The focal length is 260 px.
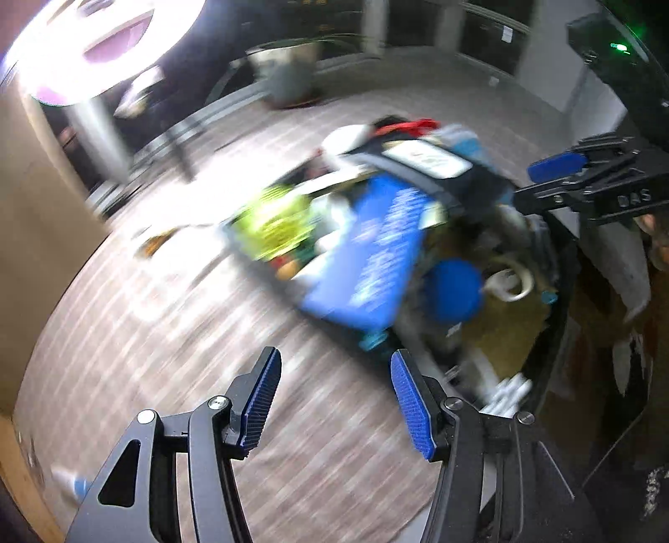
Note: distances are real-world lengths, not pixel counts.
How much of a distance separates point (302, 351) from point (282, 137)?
15.87 inches

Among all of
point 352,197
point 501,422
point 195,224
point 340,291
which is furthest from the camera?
point 195,224

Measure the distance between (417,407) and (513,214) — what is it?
243mm

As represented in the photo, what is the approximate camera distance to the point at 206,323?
10.35 inches

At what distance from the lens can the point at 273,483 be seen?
186 millimetres

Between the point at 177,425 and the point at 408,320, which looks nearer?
the point at 177,425

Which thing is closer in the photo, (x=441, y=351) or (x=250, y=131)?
(x=441, y=351)

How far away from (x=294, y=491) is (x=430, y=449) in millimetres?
208

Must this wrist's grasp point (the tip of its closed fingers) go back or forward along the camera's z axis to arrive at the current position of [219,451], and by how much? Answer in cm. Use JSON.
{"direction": "back", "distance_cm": 7.7}

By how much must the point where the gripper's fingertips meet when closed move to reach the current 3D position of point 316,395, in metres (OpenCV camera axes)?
(-0.016, 0.076, 0.099)

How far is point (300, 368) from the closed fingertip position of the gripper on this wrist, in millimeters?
127

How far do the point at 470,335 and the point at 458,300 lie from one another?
3.6 centimetres

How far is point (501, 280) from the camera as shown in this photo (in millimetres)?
207

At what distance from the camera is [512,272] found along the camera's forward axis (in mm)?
210

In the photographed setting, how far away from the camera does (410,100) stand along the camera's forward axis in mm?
536

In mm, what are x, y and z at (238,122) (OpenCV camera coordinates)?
(-215, -357, 474)

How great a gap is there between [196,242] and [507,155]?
0.659 metres

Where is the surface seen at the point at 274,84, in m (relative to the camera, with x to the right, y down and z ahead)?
(-0.132, -0.437, 0.439)

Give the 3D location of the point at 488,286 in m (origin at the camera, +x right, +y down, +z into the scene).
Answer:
(0.143, 0.006, 0.206)

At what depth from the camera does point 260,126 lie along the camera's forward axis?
46.1 cm

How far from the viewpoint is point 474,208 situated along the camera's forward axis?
185 mm

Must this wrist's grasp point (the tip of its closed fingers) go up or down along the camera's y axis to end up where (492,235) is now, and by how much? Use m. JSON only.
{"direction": "up", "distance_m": 0.080}

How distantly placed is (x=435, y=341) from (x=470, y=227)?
0.388ft

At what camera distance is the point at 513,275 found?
0.684ft

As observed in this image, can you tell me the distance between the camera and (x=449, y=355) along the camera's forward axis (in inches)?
7.41

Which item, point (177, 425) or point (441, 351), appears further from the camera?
point (441, 351)

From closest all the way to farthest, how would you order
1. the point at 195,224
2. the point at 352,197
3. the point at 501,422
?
the point at 501,422
the point at 352,197
the point at 195,224
